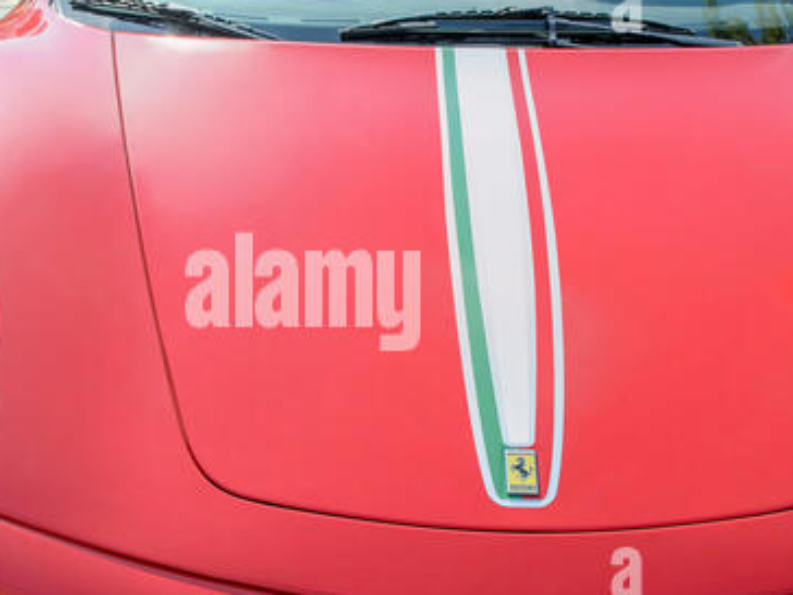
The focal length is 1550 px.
Need depth of the black windshield wiper at <523, 29> from the camera. In m, please. No need to be exact. Return JSON.
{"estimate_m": 2.6}
Tell me the actual length of the black windshield wiper at <523, 29>. In m, please. No need to be exact. Return JSON.
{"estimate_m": 0.7}
